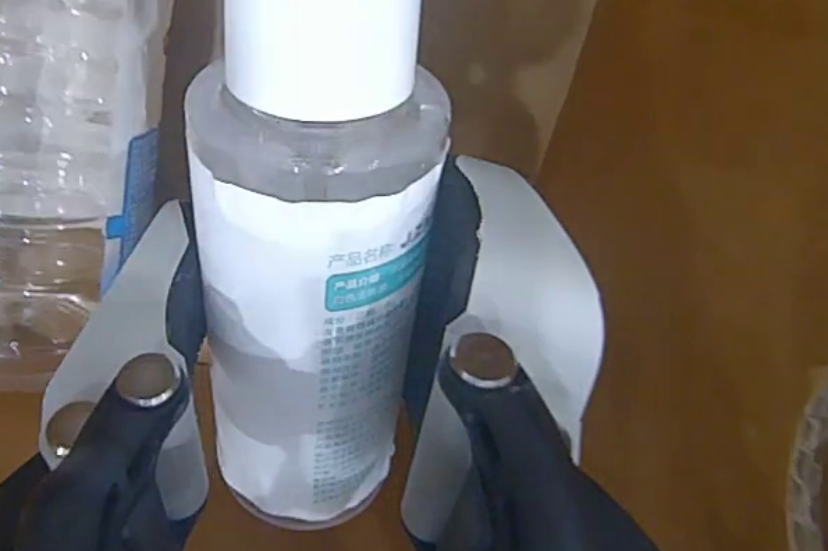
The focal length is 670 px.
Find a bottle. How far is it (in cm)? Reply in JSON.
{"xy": [319, 123], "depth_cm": 9.0}
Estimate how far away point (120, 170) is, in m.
0.166
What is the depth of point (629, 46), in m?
0.164
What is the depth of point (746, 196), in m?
0.111
